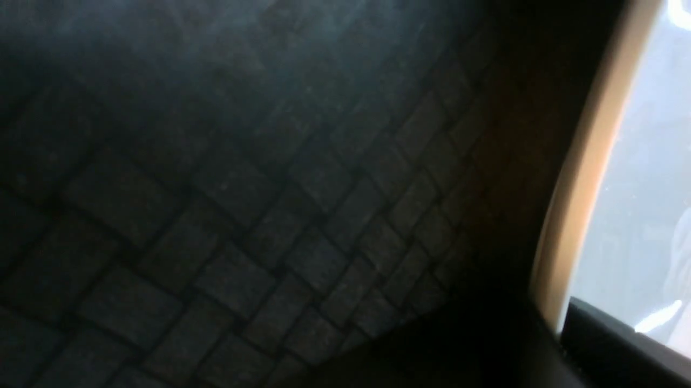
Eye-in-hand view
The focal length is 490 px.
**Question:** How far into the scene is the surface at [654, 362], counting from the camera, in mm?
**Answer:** 77 millimetres

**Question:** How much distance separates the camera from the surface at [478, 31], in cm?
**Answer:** 8.8 centimetres

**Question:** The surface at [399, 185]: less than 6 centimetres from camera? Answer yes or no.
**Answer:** no

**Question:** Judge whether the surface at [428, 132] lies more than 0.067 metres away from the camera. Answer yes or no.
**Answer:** yes

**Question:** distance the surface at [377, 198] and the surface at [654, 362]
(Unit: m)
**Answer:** 0.051 metres

